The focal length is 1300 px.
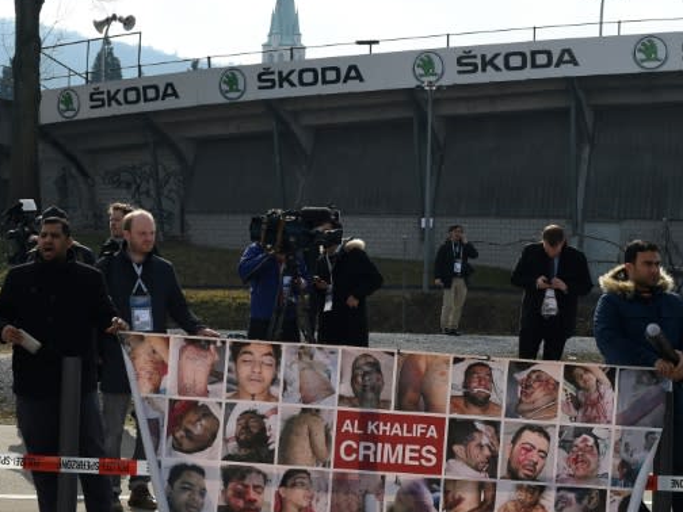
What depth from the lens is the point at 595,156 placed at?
107 feet

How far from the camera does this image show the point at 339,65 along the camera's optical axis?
33092mm

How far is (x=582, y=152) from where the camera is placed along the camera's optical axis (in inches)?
1282

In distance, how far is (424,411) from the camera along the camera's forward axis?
689 cm

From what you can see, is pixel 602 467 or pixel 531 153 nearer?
pixel 602 467

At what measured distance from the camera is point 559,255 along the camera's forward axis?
11132 millimetres

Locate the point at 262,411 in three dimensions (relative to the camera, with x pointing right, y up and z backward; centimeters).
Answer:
(-42, -83, -696)

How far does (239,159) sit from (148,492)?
30.4 meters

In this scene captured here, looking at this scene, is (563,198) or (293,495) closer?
(293,495)

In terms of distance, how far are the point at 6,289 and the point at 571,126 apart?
25995 mm

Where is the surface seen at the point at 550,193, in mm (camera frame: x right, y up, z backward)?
(5325, 1603, -33127)

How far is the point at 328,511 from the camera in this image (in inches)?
272

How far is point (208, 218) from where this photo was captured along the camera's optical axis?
1521 inches

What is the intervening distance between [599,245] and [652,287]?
25180 millimetres

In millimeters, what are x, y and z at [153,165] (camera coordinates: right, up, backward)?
(-5577, 2678, -38875)

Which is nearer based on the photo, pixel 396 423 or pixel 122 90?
pixel 396 423

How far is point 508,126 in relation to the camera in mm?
34025

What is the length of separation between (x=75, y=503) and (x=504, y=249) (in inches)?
1059

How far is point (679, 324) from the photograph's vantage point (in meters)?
7.39

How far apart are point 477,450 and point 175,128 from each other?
32.3 metres

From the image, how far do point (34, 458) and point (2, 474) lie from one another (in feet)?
7.18
